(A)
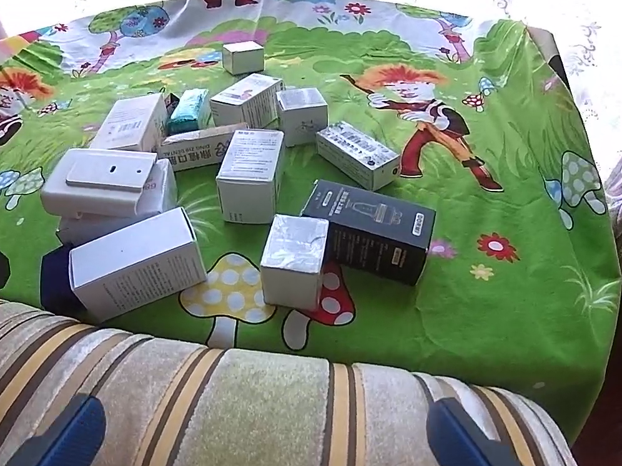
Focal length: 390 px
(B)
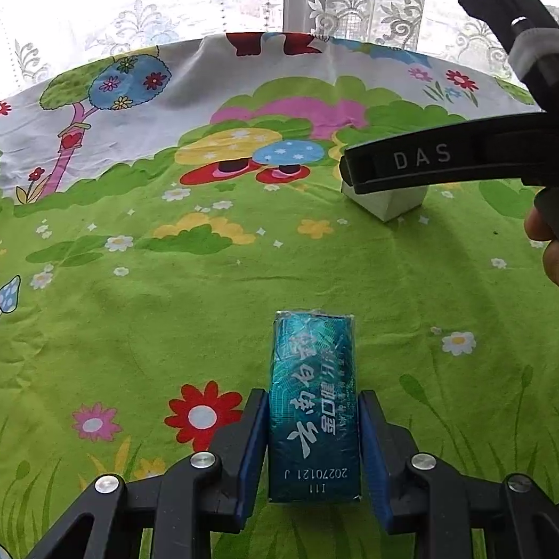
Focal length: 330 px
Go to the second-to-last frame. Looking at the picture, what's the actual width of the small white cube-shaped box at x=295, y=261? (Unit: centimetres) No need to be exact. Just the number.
3
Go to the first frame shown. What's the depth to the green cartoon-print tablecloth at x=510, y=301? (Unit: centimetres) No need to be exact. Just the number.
23
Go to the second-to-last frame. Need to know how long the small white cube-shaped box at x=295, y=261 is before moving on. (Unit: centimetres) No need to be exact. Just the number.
6
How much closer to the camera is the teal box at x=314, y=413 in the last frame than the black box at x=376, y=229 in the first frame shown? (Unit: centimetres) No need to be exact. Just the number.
12
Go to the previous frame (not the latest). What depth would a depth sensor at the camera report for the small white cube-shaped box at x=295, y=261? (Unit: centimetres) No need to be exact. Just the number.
21
